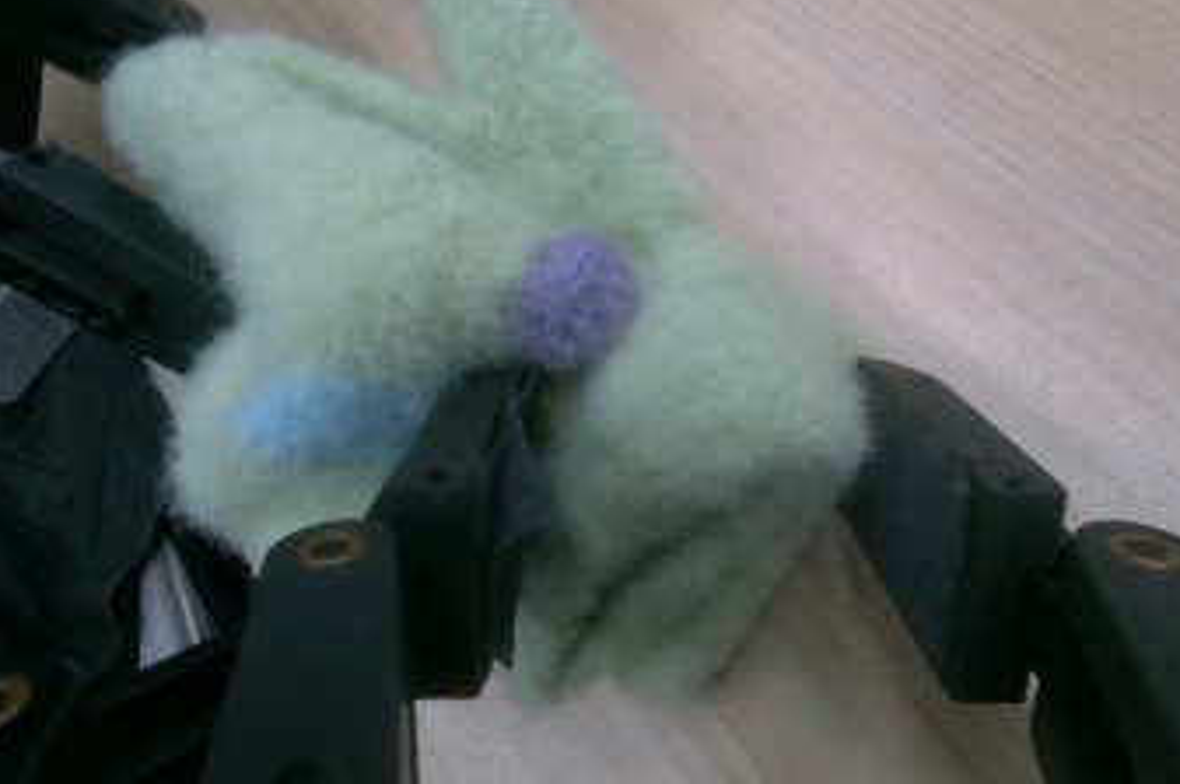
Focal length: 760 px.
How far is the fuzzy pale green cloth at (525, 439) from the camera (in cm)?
10.4
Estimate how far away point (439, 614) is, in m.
0.070
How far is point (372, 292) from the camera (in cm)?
9.7
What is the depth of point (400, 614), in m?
0.060
